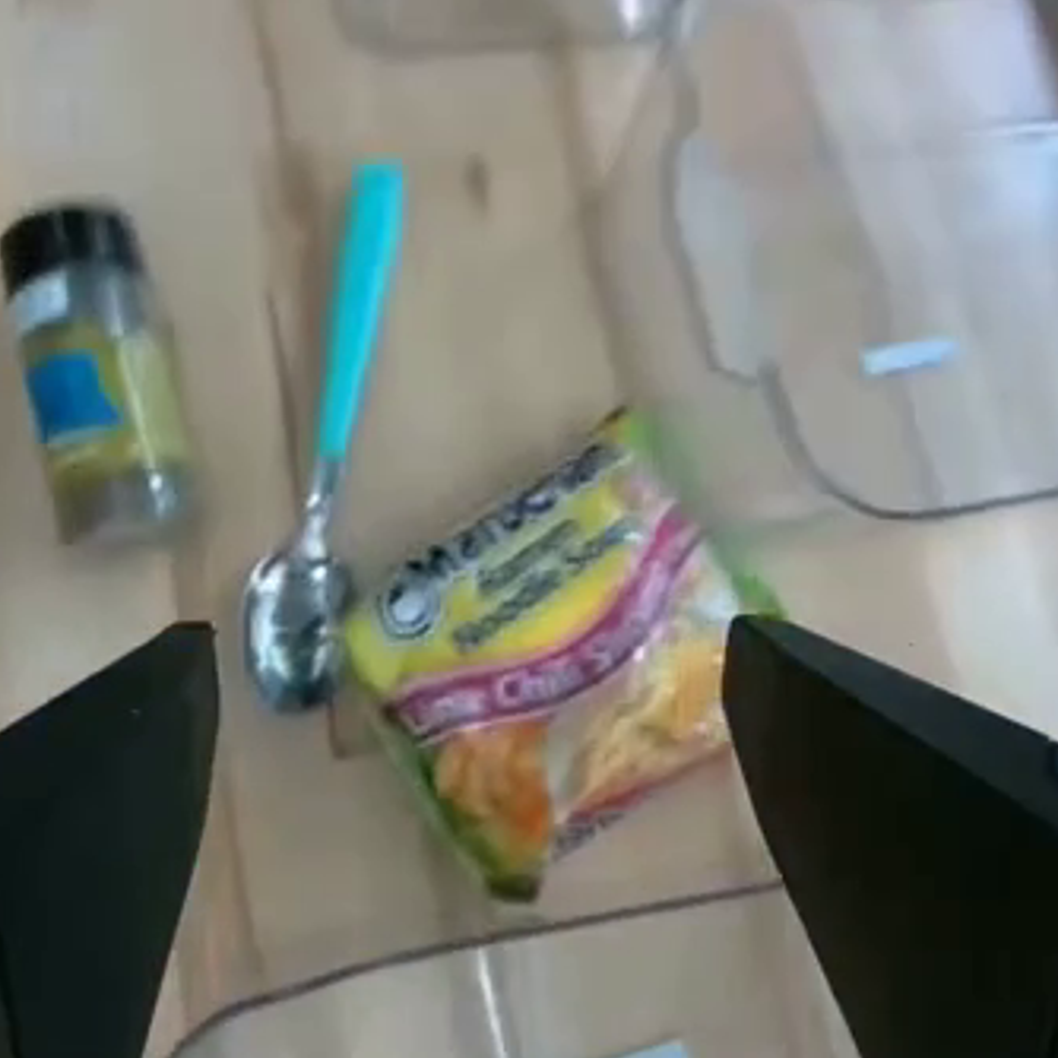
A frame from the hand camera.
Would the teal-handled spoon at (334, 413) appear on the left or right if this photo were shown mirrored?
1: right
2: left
1
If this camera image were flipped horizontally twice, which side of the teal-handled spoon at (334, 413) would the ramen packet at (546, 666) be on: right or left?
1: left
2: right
2
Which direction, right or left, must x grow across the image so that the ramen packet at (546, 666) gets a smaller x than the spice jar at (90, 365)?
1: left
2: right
1
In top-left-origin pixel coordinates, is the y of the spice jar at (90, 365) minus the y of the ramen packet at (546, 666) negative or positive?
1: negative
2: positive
1
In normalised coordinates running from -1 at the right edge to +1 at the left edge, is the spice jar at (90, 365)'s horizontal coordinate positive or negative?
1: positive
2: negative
1
